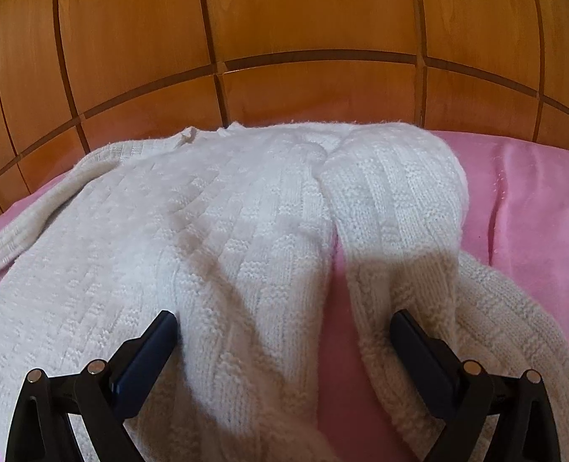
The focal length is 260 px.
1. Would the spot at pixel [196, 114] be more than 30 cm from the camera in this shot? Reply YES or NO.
YES.
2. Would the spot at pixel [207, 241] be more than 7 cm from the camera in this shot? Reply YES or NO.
YES.
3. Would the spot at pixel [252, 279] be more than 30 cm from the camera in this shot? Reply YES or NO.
NO.
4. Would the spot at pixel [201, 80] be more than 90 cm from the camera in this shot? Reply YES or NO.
NO.
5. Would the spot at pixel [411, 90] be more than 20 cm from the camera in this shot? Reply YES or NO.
YES.
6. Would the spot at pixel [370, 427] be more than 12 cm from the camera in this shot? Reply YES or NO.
NO.
